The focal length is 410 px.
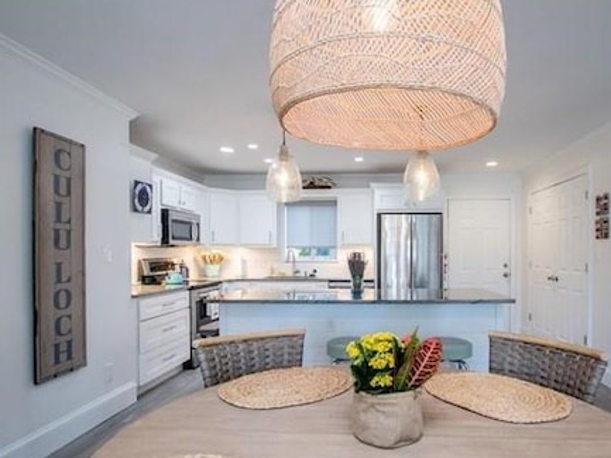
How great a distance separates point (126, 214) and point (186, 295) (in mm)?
1255

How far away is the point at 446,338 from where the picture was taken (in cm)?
256

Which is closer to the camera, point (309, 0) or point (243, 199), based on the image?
point (309, 0)

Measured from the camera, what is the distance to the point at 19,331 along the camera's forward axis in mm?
2387

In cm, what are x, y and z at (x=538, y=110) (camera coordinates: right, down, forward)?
(182, -92, 302)

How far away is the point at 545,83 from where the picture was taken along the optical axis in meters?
2.53

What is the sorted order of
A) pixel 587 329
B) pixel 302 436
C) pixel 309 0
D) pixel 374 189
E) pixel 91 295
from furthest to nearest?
pixel 374 189 > pixel 587 329 > pixel 91 295 > pixel 302 436 > pixel 309 0

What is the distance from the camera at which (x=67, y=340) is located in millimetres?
2652

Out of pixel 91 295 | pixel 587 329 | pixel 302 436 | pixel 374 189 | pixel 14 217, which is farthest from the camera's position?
pixel 374 189

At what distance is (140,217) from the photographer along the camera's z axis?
3963 mm

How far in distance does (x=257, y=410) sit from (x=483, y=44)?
44.8 inches

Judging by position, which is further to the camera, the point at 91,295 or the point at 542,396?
the point at 91,295

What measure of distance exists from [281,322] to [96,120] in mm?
1882

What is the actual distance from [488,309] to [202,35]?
2.39m

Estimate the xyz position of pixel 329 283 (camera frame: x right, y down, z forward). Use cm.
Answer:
(33, 71, 521)

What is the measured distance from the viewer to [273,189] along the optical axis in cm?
287

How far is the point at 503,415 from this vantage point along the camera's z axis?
1093 millimetres

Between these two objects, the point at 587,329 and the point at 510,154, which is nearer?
the point at 587,329

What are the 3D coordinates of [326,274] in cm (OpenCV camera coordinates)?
(33, 65, 580)

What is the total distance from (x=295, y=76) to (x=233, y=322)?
2262 mm

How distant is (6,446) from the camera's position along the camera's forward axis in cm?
229

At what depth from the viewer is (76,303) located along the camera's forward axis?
2.73 metres

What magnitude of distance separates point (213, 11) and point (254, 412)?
172 cm
